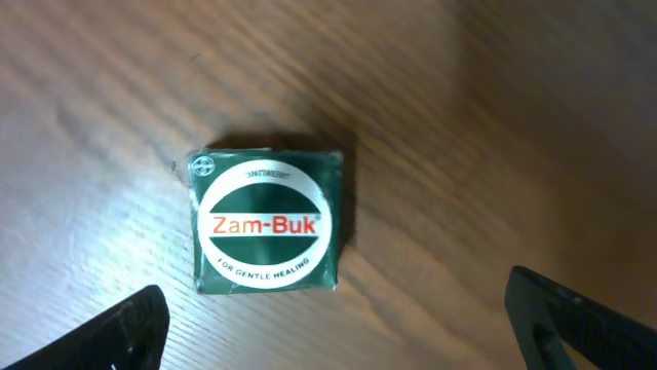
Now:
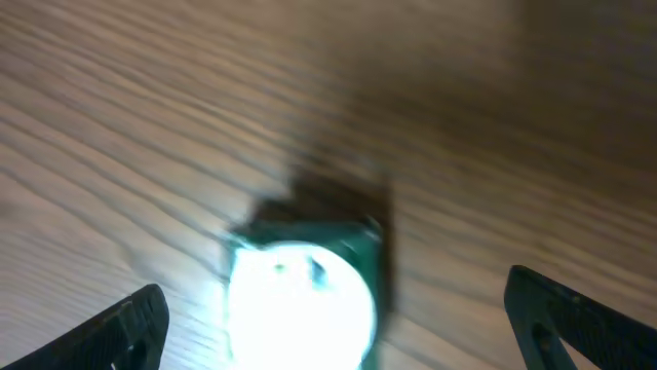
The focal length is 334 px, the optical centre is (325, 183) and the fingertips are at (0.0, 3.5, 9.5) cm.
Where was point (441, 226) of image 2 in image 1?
[390, 162]
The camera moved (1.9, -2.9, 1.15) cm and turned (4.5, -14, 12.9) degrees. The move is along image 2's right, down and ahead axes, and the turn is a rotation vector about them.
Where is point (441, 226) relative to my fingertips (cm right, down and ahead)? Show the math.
Same point in image 1: (390, 162)
Lens distortion: small
Corrected for the turn = (390, 162) rotated by (-4.5, 14, -12.9) degrees = (476, 163)
Parallax in y = 163 - 226 = -63 px
Pixels from centre = 163 - 183 = -20 px
Depth = (focal length * move down - pixels from centre * move ahead) / parallax = (334 * (-2.9) - (-20) * 1.15) / (-63) = (-968.6 - (-23)) / (-63) = -945.6 / (-63) = 15.0 cm
Right of the camera = (x - centre x) * depth / focal length = (441 - 325) * 15.0 / 334 = 5.2 cm
Down from the camera = (y - centre y) * depth / focal length = (226 - 183) * 15.0 / 334 = 1.9 cm
Offset = (right, down, depth) - fingertips = (5.2, 1.9, 15.0) - (0.0, 3.5, 9.5) = (5.2, -1.6, 5.5) cm
If I closed now, would that point be between the fingertips? no
